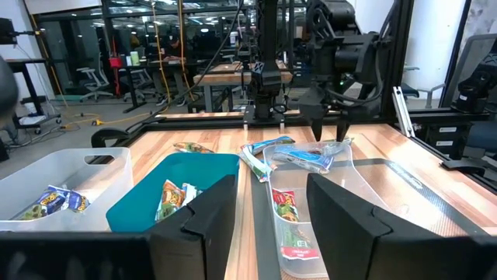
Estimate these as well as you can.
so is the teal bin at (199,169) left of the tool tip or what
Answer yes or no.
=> yes
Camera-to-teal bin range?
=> 441 mm
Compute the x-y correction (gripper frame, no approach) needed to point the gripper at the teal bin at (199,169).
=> 101 mm left; 140 mm down
